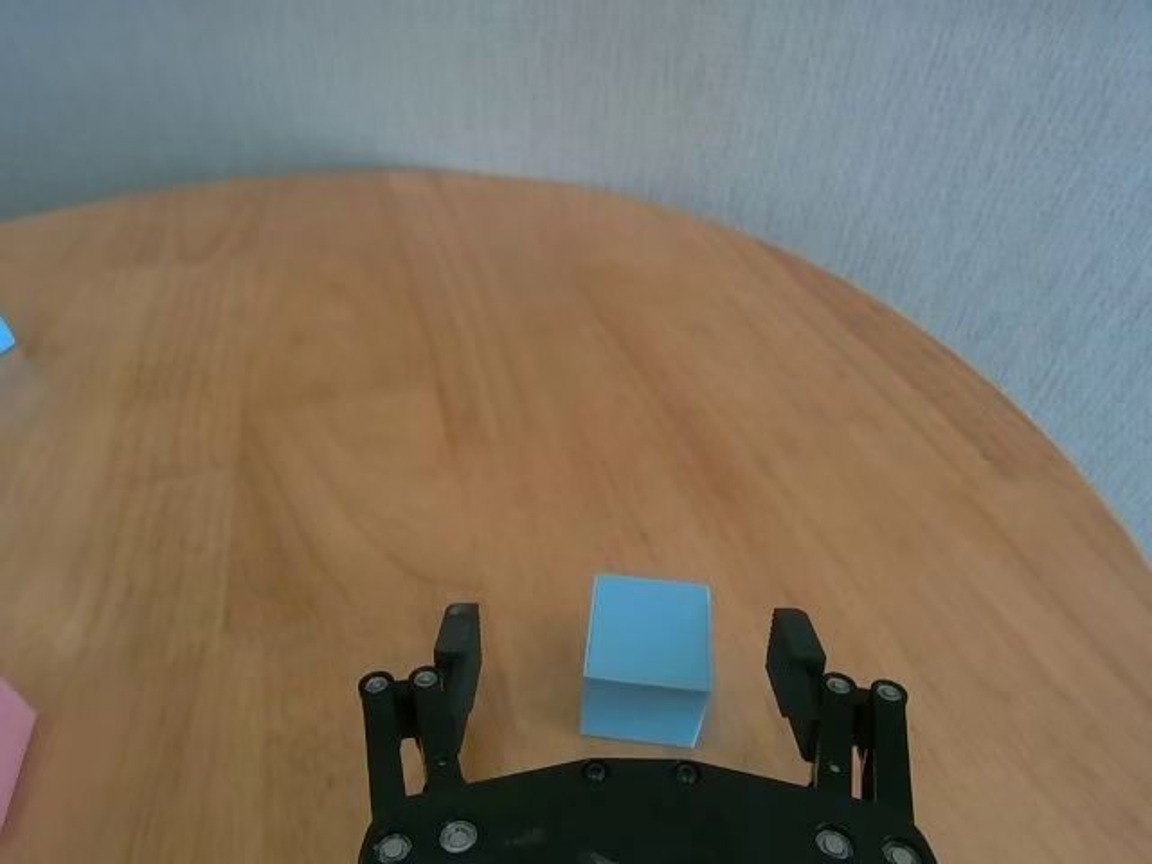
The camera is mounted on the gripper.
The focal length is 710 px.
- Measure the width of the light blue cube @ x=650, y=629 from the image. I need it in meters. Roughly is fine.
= 0.03
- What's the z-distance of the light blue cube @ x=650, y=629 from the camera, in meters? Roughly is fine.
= 0.17
